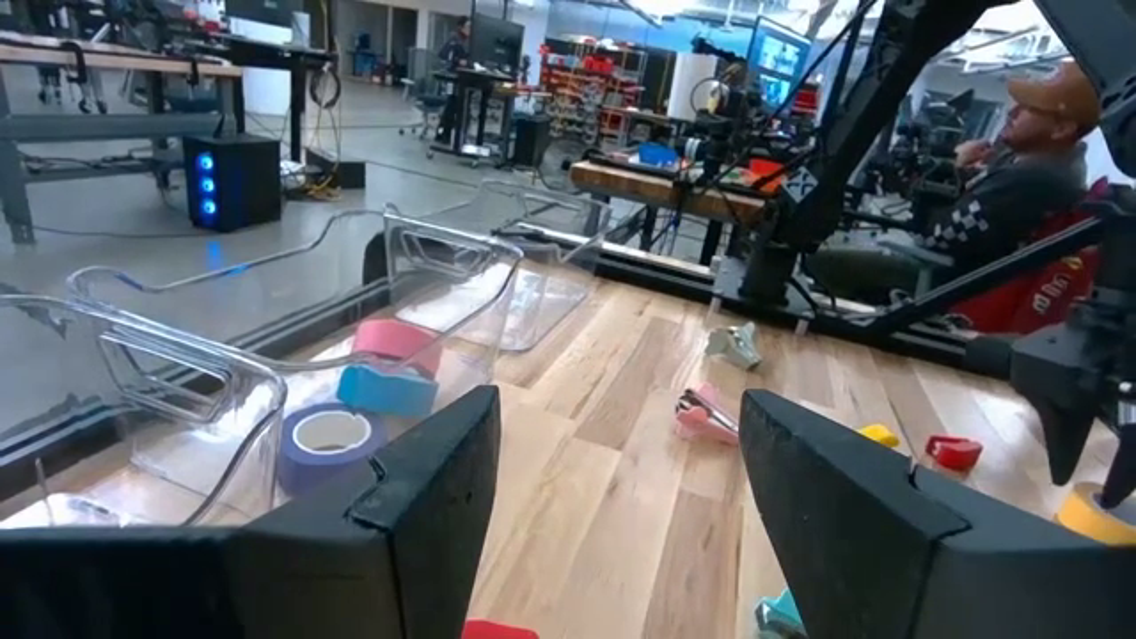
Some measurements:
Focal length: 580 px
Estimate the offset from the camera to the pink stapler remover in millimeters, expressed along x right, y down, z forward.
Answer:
(108, 79, 459)
